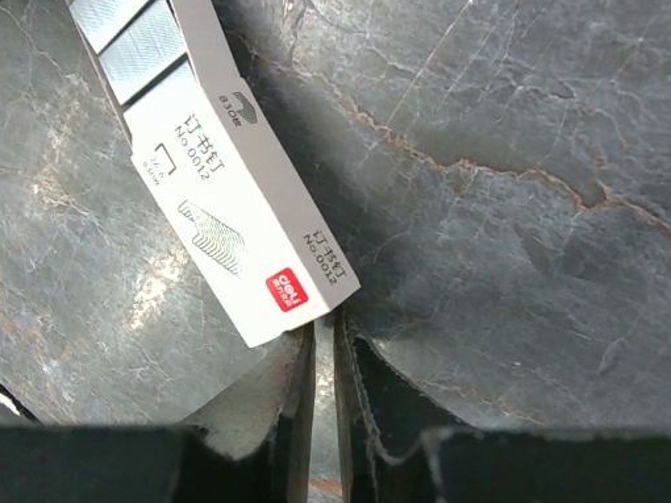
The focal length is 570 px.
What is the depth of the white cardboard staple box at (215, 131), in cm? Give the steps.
Physical size ≈ 3.2 cm
Opposite edges: (138, 171), (260, 109)
Size in the image = √((260 - 138)² + (171 - 109)²) = 137 px
Distance from the camera = focal length × physical size / size in the image = 570 × 3.2 / 137 = 13.3 cm
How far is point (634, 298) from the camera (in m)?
0.117
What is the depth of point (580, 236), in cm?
11.6
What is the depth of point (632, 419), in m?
0.128
